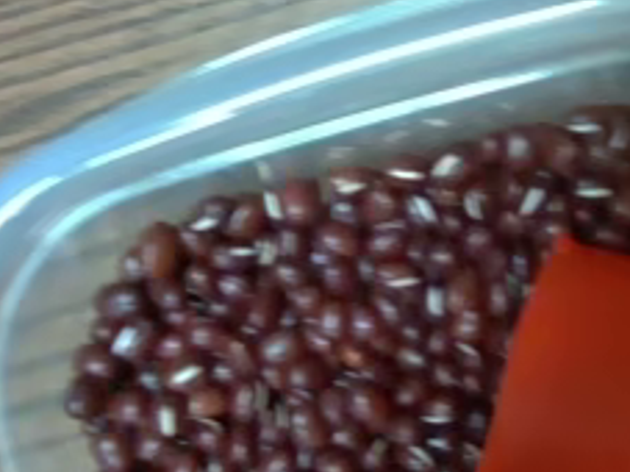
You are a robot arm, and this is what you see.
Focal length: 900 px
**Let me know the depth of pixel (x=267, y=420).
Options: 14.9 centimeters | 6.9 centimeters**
14.9 centimeters

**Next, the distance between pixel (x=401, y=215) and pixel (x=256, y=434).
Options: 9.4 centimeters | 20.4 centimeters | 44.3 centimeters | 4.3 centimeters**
4.3 centimeters

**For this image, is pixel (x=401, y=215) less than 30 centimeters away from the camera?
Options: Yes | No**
Yes

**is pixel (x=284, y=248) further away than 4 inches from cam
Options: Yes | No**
Yes

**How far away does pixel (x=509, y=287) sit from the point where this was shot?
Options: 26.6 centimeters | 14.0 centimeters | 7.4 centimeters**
14.0 centimeters

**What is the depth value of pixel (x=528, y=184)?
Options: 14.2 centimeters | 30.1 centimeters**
14.2 centimeters

